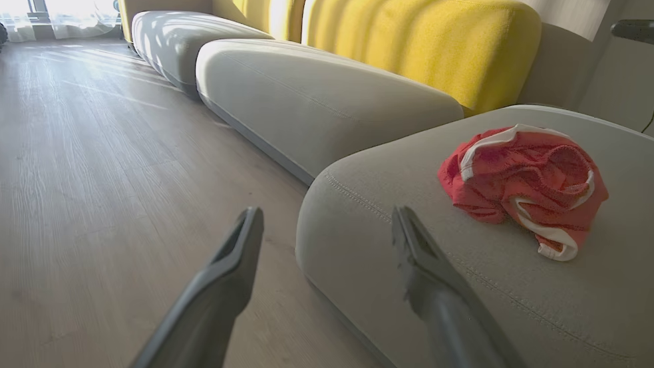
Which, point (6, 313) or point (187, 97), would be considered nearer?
point (6, 313)

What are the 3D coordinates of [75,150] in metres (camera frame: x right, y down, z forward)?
(-0.950, -0.126, 1.239)

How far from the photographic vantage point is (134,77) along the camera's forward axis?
2.079 meters

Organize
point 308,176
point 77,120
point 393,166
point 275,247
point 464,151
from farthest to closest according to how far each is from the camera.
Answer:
point 77,120
point 308,176
point 275,247
point 393,166
point 464,151

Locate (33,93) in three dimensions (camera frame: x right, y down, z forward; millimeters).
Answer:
(-1546, -477, 1702)

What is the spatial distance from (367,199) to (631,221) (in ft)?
1.408

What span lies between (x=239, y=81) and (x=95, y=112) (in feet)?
2.690

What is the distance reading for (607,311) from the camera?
0.354 m

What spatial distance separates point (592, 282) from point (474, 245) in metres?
0.140

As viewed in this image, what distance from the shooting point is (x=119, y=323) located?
669 millimetres

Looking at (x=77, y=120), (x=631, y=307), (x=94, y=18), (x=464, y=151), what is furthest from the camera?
(x=94, y=18)

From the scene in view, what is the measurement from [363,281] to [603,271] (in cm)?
32.5

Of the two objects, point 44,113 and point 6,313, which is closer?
point 6,313

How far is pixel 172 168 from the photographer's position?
119.6cm

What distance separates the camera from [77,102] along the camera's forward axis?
1.652m

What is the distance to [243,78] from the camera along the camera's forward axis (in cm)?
125.7

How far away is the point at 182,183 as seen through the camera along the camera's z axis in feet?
3.670

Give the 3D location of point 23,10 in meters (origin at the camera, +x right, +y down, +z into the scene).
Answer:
(-2.533, -1.450, 2.641)

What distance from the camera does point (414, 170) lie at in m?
0.579

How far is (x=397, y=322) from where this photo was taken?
49.6cm

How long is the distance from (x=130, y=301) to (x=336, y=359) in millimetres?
459

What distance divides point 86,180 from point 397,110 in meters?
1.022

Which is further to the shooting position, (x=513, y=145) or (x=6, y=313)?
(x=6, y=313)
